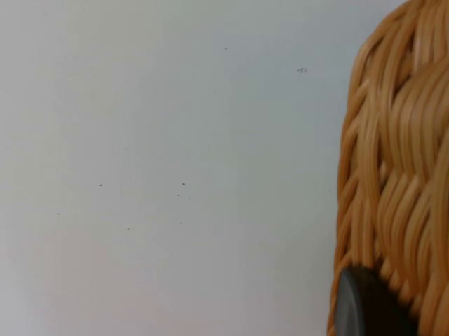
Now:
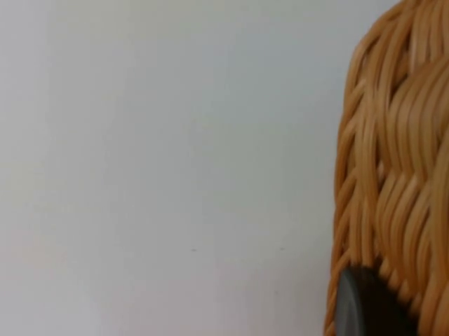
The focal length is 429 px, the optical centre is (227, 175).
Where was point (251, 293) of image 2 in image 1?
[162, 224]
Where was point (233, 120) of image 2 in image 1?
[132, 72]
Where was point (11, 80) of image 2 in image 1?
out of view
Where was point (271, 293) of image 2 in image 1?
[181, 223]
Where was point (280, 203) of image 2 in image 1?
[182, 144]
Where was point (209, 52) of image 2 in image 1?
[104, 14]
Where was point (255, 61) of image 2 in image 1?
[147, 21]
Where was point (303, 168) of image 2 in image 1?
[200, 113]
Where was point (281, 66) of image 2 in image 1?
[171, 25]
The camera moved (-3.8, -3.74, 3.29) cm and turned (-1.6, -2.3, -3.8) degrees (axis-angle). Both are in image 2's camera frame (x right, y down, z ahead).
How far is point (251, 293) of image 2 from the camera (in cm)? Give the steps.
In image 1: (162, 224)
Lens distortion: small
With the camera's turn undone = (162, 224) rotated by (1.6, 2.3, 3.8) degrees = (177, 208)
Disparity in y = 208 - 293 = -85 px
Pixels from centre = 208 - 175 = 33 px
Depth = (focal length * move down - pixels from centre * move ahead) / disparity = (429 * (-3.74) - 33 * 3.29) / (-85) = (-1604.46 - 108.57) / (-85) = -1713.03 / (-85) = 20.2 cm
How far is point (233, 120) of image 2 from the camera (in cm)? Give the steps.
In image 1: (132, 72)
Lens distortion: small
With the camera's turn undone = (132, 72) rotated by (1.6, 2.3, 3.8) degrees = (157, 55)
Disparity in x = 157 - 233 = -76 px
Pixels from centre = 157 - 227 = -70 px
Depth = (focal length * move right - pixels from centre * move ahead) / disparity = (429 * (-3.8) - (-70) * 3.29) / (-76) = (-1630.2 - (-230.3)) / (-76) = -1399.9 / (-76) = 18.4 cm
